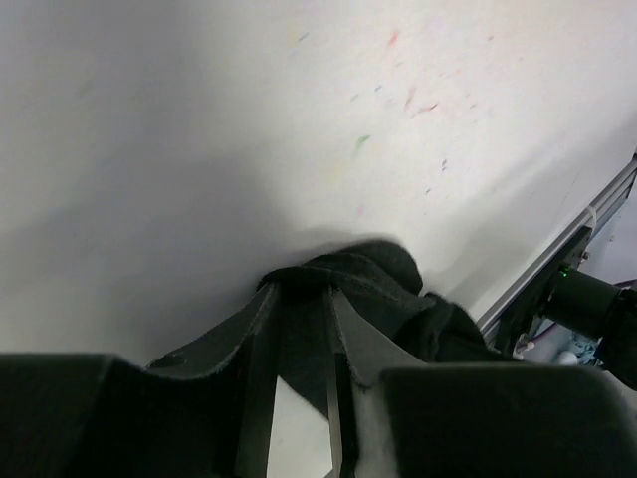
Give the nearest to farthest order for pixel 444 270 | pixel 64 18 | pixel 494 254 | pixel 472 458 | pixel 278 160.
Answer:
pixel 472 458
pixel 64 18
pixel 278 160
pixel 444 270
pixel 494 254

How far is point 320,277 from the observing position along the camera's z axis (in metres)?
0.16

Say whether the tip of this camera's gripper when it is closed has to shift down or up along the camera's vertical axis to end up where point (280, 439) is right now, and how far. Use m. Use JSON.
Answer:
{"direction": "down", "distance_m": 0.085}

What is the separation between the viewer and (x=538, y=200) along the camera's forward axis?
330mm

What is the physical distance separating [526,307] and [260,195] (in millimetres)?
366

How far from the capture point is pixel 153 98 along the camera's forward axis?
9.7 centimetres

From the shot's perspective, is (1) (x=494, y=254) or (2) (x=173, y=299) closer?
(2) (x=173, y=299)

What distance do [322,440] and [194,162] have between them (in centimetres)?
19.3

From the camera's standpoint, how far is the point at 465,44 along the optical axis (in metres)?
0.17

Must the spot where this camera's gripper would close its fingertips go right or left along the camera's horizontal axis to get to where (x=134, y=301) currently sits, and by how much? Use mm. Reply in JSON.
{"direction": "left", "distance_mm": 49}

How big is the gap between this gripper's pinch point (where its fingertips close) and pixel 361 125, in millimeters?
67

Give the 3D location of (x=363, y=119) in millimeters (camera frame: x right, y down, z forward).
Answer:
(18, -47, 150)

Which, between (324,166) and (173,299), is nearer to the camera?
(173,299)

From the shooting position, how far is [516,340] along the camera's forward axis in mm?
424

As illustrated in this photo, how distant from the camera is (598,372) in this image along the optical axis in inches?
1.30

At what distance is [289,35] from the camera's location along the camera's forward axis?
115mm

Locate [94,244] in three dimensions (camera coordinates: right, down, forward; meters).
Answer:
(-0.059, 0.001, 0.102)

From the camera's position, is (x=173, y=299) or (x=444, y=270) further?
(x=444, y=270)

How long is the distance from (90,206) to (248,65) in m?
0.06

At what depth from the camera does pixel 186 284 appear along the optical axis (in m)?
0.13

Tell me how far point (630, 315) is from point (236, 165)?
1.378ft

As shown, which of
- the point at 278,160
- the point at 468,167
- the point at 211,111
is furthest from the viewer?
the point at 468,167

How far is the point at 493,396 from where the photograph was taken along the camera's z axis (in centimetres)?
3.1

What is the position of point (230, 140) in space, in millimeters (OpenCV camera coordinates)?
(-26, -30, 116)

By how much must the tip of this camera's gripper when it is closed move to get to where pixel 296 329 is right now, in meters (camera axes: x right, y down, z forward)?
(-0.003, 0.019, 0.016)
